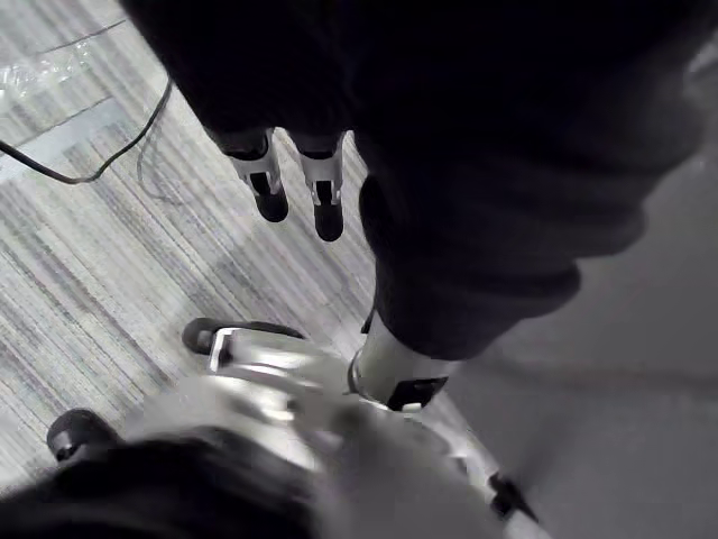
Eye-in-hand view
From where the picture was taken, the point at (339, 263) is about 0.627 metres away.
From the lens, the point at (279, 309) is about 0.591 metres away.
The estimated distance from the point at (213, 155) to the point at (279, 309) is 0.284 metres.
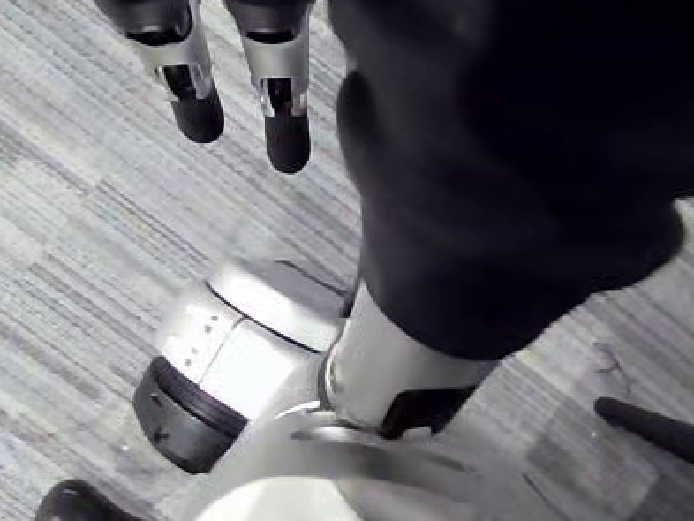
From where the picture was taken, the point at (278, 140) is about 0.215 metres away.
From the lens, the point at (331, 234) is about 0.572 metres away.
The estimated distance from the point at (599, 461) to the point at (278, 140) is 0.571 metres.
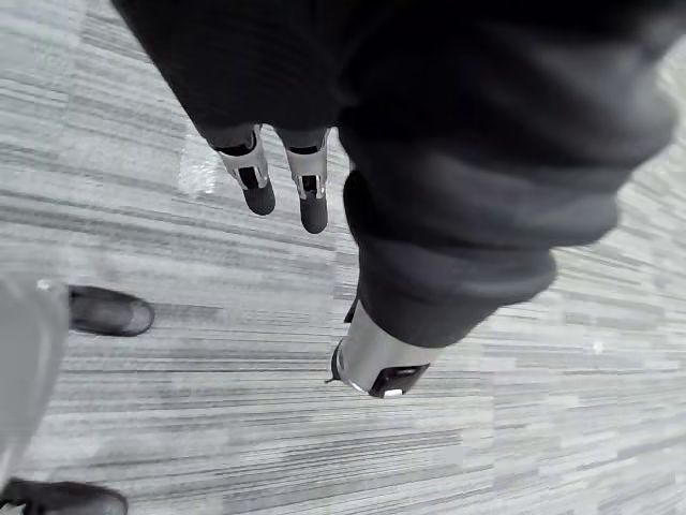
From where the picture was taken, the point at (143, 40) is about 0.070 metres away.
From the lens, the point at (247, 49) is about 0.069 metres away.
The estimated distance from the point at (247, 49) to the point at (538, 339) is 1.151 metres.
